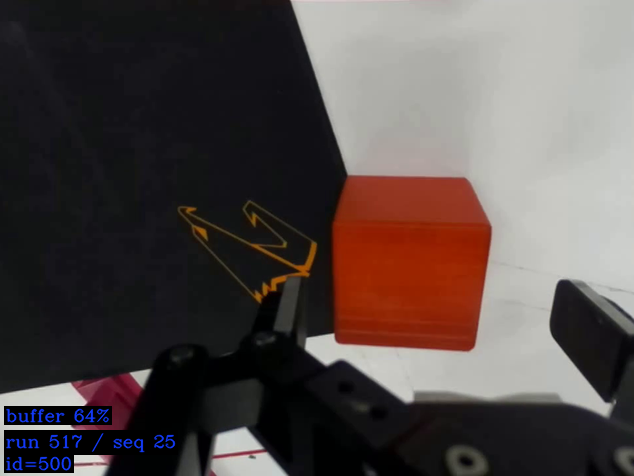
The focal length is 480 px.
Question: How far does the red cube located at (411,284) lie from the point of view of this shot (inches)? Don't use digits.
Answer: Six inches

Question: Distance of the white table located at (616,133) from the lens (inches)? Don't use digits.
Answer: Seven inches

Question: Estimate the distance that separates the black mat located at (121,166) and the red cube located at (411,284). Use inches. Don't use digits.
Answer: Six inches

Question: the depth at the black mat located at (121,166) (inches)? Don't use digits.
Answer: Nine inches

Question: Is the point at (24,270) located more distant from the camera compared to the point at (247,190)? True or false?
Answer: True

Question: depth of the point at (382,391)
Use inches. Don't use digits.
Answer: Four inches

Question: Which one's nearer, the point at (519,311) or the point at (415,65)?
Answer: The point at (415,65)

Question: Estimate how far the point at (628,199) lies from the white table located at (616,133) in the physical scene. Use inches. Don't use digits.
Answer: One inch

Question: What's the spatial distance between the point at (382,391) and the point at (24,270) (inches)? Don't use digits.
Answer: Nine inches

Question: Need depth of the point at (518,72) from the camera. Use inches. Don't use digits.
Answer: Seven inches

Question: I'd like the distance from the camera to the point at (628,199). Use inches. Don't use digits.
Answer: Seven inches

